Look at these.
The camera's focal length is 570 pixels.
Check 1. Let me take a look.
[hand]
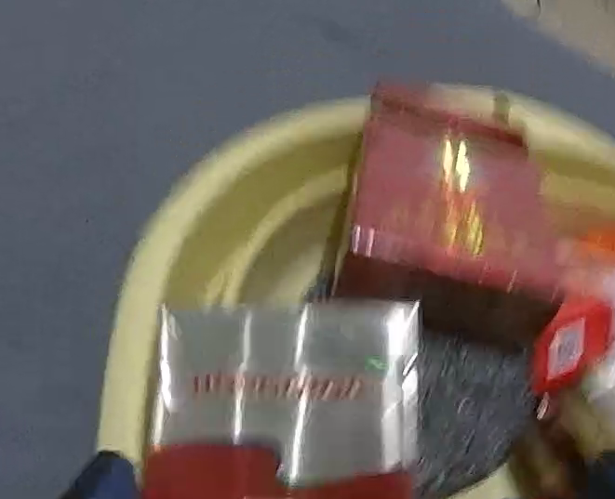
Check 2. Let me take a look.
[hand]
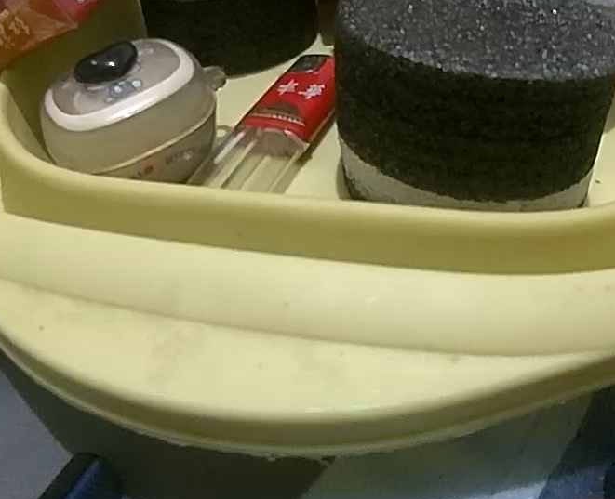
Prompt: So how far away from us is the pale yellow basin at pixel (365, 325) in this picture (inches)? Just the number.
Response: 2.9

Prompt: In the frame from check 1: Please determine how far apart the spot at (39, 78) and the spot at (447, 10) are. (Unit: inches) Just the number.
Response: 8.6

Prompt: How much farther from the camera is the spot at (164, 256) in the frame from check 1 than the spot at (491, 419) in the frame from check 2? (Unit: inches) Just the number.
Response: 3.4

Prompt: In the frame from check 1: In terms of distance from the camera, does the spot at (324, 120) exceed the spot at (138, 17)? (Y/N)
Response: N

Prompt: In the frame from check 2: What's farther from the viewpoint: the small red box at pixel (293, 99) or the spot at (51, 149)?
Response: small red box at pixel (293, 99)

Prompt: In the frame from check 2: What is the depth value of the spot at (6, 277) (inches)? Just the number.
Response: 3.4

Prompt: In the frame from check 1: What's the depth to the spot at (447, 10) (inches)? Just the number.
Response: 11.9

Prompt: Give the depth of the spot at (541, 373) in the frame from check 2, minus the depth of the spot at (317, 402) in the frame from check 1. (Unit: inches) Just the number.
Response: -1.7

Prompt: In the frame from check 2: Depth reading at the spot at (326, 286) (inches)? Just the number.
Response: 3.0

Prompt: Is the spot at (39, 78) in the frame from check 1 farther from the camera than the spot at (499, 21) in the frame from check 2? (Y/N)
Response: Y

